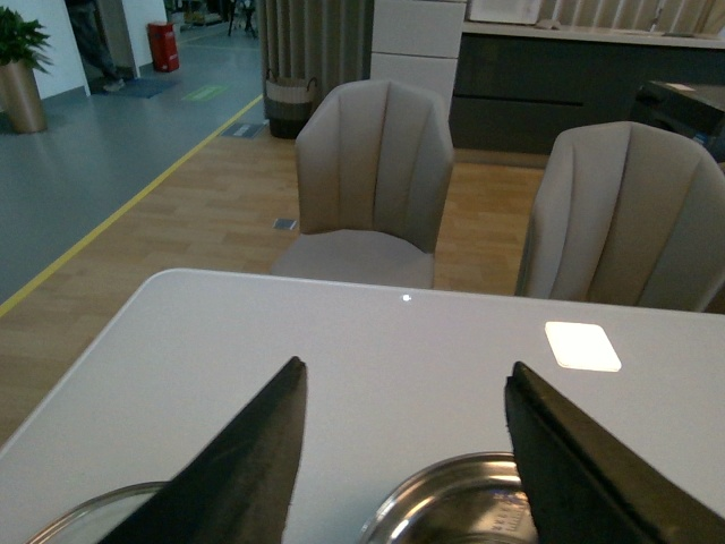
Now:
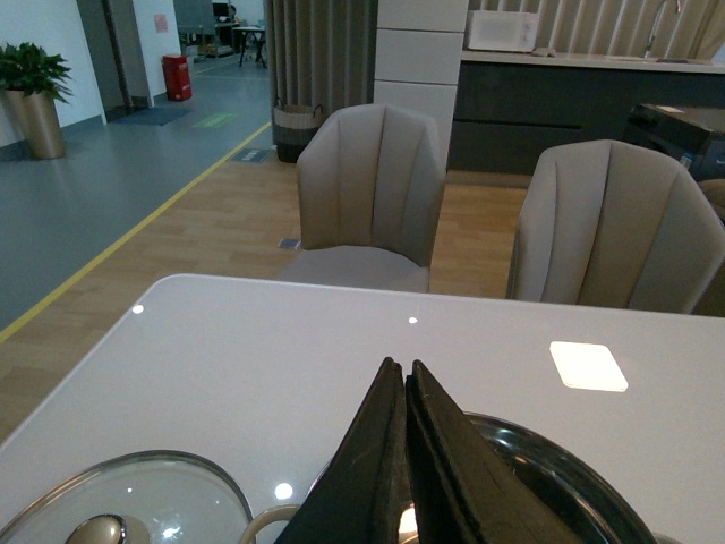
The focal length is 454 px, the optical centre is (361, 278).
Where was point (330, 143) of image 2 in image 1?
[330, 121]
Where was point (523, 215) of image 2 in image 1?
[537, 202]
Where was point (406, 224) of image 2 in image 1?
[409, 208]
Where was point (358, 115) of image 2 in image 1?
[360, 91]
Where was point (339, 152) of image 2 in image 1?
[340, 131]
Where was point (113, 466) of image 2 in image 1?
[108, 497]
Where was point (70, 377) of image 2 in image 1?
[57, 389]
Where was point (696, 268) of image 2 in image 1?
[716, 258]
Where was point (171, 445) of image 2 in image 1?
[172, 470]
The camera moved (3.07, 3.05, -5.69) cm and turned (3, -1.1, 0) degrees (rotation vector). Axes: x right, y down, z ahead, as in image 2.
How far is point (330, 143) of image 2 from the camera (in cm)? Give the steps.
Same point in image 1: (330, 121)
Lens distortion: small
Without the rotation = (330, 121) rotated by (-3, 1.1, 0) degrees = (339, 147)
Disparity in x = 339 - 330 = 9 px, too small to triangulate
Depth ≈ 134.2 cm
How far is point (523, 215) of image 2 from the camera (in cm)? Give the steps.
Same point in image 1: (537, 202)
Lens distortion: small
Without the rotation = (537, 202) rotated by (-3, 1.1, 0) degrees = (546, 226)
Disparity in x = 546 - 523 = 23 px
Pixels from centre = 546 - 361 = 185 px
Depth = (focal length * move right - pixels from centre * move ahead) / disparity = (454 * 3.07 - 185 * (-5.69)) / 23 = (1393.78 - (-1052.65)) / 23 = 2446.43 / 23 = 106.4 cm
